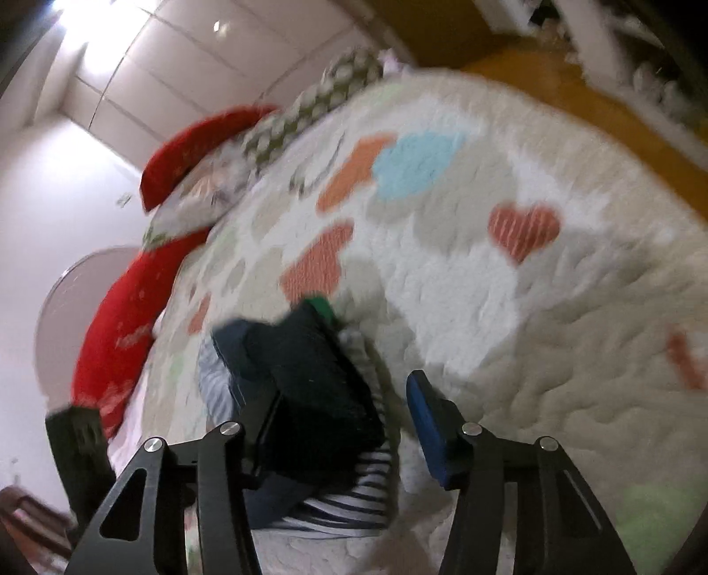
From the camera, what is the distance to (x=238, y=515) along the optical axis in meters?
0.044

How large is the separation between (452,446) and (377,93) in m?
0.526

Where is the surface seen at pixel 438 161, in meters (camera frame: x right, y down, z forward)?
(0.071, -0.114, 0.187)

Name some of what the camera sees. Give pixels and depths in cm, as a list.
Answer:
- red cushion (124, 318): 63.2 cm
- pants (310, 389): 10.4 cm

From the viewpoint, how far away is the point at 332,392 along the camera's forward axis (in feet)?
0.348

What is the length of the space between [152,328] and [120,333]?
11.9 cm

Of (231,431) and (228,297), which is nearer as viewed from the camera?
(231,431)

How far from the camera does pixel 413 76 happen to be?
34.9 cm

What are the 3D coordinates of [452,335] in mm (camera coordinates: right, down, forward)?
(50, 15, 125)

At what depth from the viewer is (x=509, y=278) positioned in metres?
0.117

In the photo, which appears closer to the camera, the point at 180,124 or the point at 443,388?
the point at 443,388

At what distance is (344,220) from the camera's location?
9.20 inches

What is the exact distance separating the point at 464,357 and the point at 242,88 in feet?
7.284

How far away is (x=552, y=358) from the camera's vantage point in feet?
0.290

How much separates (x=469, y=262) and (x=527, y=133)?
13.0 cm

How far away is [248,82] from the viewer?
1.379m

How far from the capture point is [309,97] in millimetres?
486

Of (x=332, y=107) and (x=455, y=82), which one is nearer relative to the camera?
(x=455, y=82)
